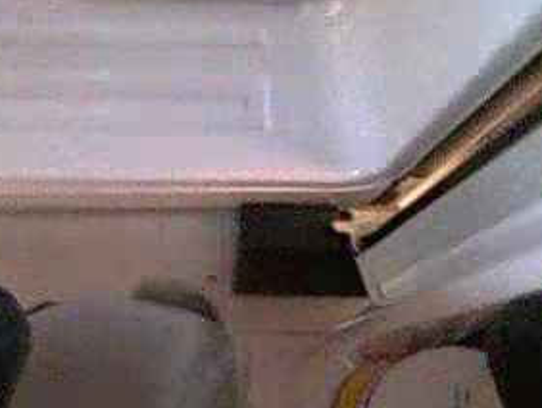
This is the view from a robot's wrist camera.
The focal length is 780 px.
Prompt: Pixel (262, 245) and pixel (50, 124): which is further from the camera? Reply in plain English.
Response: Pixel (262, 245) is further away.

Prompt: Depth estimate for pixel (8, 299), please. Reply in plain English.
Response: Pixel (8, 299) sits about 4.0 inches away.

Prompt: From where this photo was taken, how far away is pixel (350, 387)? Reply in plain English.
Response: Estimated at 19.9 inches.

